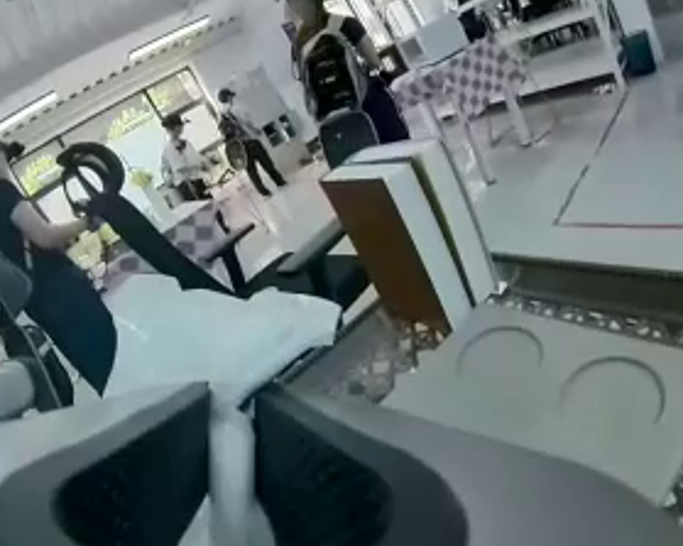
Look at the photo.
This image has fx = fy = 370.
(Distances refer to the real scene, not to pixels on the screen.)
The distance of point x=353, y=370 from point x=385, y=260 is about 15 centimetres.
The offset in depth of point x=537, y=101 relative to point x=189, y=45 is -81 centimetres.
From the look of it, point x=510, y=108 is 228 centimetres from the camera.
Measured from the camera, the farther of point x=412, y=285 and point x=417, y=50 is point x=417, y=50.
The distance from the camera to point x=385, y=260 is 48 centimetres.
